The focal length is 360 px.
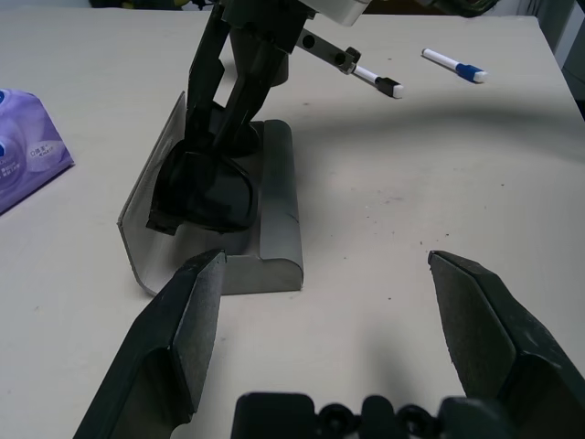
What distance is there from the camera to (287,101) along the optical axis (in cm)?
37.3

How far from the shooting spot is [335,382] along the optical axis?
0.15 metres

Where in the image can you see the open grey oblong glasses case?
(270, 206)

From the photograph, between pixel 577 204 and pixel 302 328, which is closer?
pixel 302 328

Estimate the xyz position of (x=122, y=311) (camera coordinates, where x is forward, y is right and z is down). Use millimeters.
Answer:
(183, -88, 46)

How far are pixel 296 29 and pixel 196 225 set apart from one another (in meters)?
0.11

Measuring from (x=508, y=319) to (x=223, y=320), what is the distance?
129 mm

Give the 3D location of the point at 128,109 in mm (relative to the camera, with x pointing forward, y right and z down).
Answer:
(380, -176, -121)

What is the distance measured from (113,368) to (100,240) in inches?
7.13

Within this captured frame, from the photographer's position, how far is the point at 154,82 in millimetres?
439

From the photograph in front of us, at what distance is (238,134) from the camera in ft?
0.70

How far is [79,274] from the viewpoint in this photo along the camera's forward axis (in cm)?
20.4

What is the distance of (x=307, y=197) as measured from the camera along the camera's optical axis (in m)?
0.25

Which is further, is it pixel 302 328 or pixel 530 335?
pixel 302 328

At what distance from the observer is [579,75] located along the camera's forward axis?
1.44m

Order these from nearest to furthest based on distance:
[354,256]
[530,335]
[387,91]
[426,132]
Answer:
[530,335]
[354,256]
[426,132]
[387,91]

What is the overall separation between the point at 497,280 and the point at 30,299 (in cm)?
22.1

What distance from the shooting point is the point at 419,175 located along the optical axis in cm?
25.9
